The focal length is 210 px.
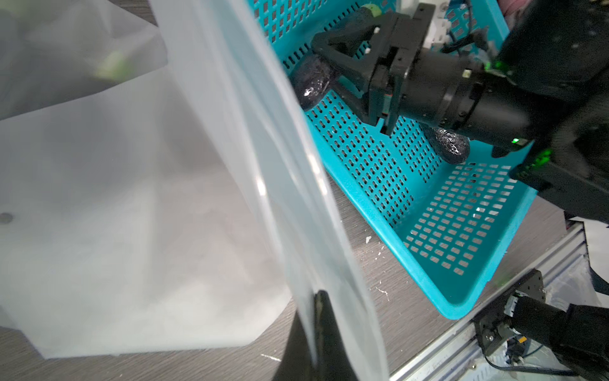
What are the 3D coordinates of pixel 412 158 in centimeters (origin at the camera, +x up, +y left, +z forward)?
(3.4, -15.3, 31.8)

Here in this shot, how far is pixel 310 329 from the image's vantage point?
0.071 metres

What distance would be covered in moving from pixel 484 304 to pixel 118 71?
1.986 ft

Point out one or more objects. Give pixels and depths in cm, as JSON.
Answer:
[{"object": "eggplant", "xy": [311, 88], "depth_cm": 21.4}, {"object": "frosted zip-top bag", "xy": [132, 215], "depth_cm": 18.6}]

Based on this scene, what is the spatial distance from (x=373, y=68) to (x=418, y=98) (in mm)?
44

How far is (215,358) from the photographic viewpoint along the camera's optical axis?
0.224m

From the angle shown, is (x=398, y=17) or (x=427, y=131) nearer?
(x=398, y=17)

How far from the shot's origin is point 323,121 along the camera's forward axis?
267 mm

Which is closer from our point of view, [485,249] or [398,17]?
[398,17]

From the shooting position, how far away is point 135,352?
19.8cm

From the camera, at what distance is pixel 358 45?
0.212m

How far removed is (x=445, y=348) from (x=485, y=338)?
8.7 centimetres

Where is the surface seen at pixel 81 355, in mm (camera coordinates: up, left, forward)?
(-138, 197, 183)

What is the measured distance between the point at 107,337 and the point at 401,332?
1.140ft

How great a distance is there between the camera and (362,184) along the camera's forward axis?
0.286 metres

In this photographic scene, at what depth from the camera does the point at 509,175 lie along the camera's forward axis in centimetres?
17.1

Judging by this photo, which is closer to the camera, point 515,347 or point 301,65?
point 301,65

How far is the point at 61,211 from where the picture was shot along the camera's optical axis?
0.169m
